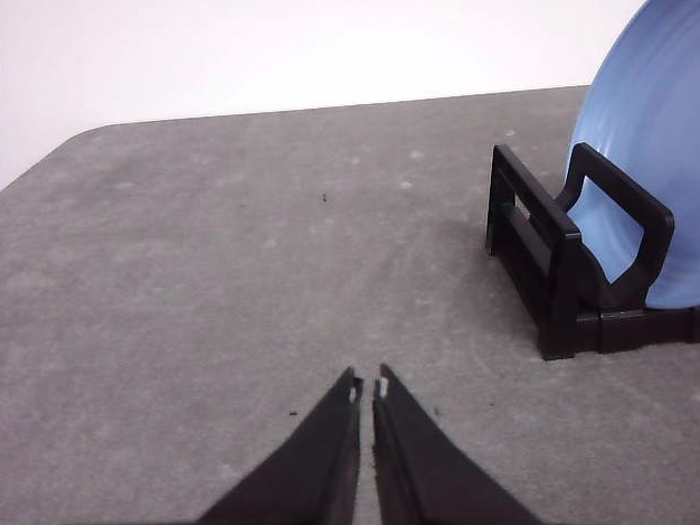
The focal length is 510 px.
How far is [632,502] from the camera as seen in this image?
0.207 metres

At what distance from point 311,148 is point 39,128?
41.9 cm

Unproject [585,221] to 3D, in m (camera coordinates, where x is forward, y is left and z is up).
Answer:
(0.346, -0.162, 0.029)

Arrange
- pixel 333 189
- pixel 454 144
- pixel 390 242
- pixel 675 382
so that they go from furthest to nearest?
pixel 454 144
pixel 333 189
pixel 390 242
pixel 675 382

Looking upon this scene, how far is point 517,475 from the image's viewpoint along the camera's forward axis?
0.731ft

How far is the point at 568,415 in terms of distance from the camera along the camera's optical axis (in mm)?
246

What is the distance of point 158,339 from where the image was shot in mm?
326

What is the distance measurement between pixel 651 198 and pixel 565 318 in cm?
7.6

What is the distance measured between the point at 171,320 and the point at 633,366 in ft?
0.914

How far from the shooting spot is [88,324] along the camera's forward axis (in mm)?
346

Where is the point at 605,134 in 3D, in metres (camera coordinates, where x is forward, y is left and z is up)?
(0.351, -0.178, 0.089)

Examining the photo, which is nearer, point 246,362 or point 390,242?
point 246,362

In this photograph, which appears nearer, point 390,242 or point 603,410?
point 603,410

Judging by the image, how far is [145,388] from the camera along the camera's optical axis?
0.291 metres

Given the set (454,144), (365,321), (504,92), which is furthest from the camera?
(504,92)

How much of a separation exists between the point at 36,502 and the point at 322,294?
188 mm

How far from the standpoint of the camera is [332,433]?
90 mm

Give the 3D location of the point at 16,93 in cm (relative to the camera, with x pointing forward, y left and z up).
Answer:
(70.5, 45.3, 23.0)

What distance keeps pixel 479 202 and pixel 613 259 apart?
0.143 meters

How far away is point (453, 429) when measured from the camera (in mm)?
246

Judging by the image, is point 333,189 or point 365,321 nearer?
point 365,321

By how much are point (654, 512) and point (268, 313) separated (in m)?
0.231

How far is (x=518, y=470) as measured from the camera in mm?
225
